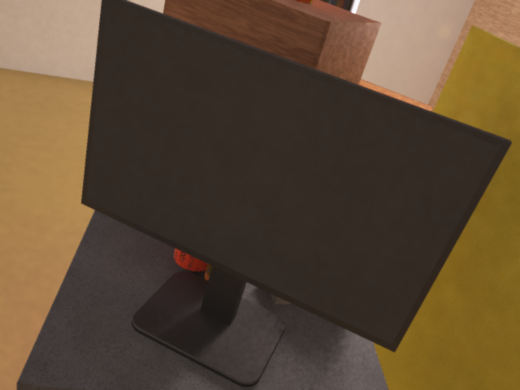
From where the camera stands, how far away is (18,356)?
1586 mm

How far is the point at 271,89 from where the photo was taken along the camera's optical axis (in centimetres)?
61.4

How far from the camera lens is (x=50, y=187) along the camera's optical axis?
2.438 m

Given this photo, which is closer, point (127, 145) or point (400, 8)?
point (127, 145)

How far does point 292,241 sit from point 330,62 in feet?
1.179

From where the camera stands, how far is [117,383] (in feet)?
2.202

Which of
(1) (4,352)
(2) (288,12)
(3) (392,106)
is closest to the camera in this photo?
(3) (392,106)

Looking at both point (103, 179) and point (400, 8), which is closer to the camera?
point (103, 179)

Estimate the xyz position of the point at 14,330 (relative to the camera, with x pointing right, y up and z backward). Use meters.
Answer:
(-0.831, -0.458, -1.667)

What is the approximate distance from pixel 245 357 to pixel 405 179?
1.212 feet

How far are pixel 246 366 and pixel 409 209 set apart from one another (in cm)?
34.3

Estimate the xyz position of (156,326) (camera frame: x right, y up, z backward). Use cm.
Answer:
(-16.0, -20.3, -76.3)

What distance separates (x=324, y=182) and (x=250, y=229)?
13.6 centimetres

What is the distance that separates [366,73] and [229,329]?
3996mm

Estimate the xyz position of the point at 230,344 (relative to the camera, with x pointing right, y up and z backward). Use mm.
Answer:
(-46, -233, -771)

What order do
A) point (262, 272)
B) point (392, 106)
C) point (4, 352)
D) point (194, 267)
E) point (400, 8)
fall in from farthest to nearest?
point (400, 8) → point (4, 352) → point (194, 267) → point (262, 272) → point (392, 106)

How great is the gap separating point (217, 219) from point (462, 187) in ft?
1.099

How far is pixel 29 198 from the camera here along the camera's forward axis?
2.315 metres

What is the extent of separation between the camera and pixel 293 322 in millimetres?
866

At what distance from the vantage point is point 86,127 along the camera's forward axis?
3.089 meters

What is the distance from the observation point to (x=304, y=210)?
66.2 centimetres

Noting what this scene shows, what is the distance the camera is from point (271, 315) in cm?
85.1
